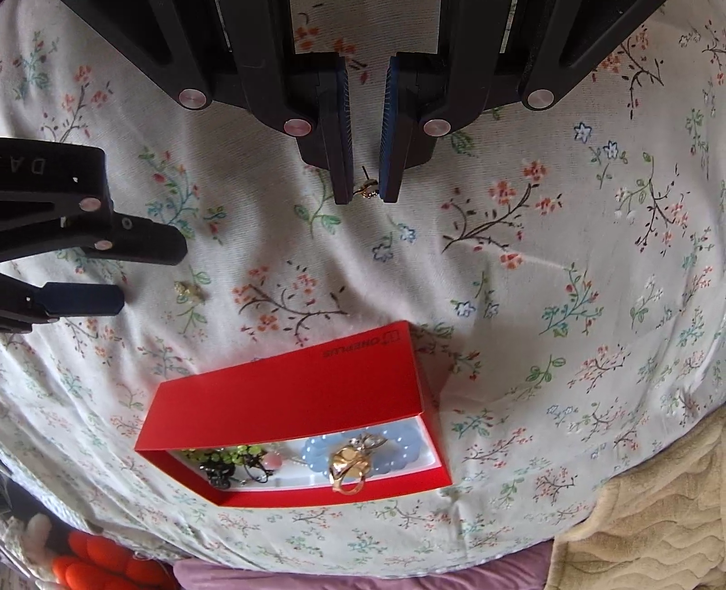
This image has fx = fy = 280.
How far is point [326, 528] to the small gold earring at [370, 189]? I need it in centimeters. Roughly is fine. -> approx. 37 cm
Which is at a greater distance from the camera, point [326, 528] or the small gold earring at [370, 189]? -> point [326, 528]
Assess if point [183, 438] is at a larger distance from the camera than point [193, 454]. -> no
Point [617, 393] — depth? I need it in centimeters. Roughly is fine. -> approx. 22 cm
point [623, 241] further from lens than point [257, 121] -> yes
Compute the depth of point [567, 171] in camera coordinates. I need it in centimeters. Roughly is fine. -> approx. 12 cm
